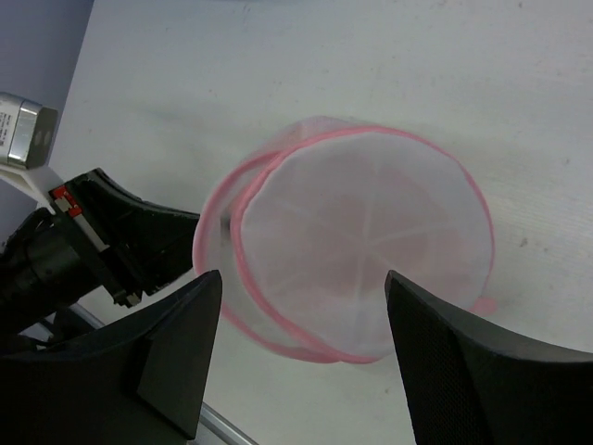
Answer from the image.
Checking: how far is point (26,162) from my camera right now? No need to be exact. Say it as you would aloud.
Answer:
two hundred twenty-two millimetres
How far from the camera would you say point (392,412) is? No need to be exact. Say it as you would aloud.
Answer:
three hundred millimetres
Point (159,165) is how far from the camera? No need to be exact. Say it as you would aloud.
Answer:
four hundred forty-six millimetres
